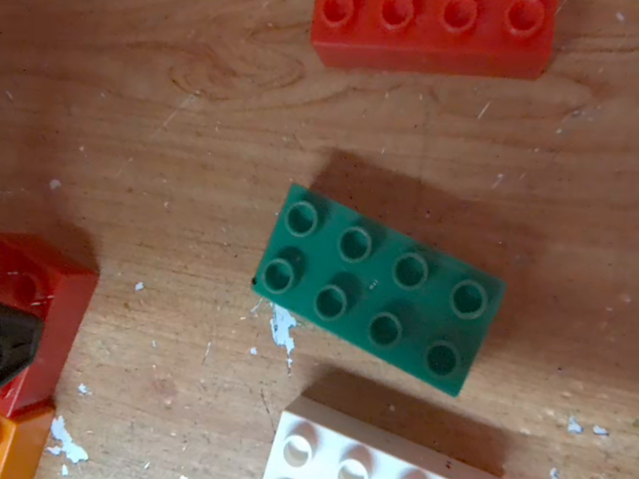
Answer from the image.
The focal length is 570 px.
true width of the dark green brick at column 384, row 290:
3.1 centimetres
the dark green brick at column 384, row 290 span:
6.3 centimetres
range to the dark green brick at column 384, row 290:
15.4 centimetres
